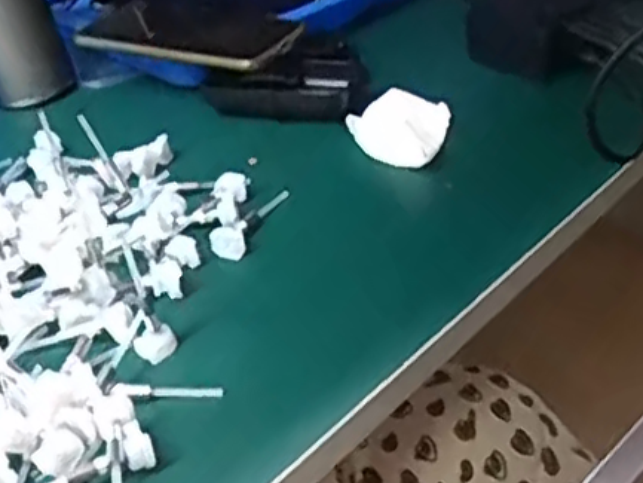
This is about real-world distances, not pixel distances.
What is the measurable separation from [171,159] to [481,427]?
0.266 metres

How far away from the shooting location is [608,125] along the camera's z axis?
470mm

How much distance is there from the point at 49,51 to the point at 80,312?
1.011ft

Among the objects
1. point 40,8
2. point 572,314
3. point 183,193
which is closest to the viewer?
point 183,193

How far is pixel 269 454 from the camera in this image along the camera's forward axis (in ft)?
1.177

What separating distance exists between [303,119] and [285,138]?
2.3cm

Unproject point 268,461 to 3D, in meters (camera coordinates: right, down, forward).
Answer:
(-0.022, 0.090, 0.356)

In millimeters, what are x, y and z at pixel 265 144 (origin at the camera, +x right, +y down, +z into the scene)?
(-37, -63, 571)

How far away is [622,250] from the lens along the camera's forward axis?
1376 mm

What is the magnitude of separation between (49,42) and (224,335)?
347mm

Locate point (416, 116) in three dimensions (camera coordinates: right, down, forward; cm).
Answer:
(6.1, -8.1, 55.7)

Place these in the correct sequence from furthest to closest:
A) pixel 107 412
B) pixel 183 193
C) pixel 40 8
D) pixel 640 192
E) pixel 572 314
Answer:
pixel 572 314, pixel 640 192, pixel 40 8, pixel 183 193, pixel 107 412

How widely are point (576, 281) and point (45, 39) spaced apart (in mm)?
1059

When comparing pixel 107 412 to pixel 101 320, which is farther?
pixel 101 320

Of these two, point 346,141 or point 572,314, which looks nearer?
point 346,141

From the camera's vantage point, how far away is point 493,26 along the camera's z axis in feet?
1.935

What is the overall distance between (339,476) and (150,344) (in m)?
0.228

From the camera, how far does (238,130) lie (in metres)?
0.589

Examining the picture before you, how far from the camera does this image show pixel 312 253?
1.539 feet

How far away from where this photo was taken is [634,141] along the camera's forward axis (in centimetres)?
50.5

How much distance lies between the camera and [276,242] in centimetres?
47.9

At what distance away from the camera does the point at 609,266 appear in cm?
141.8
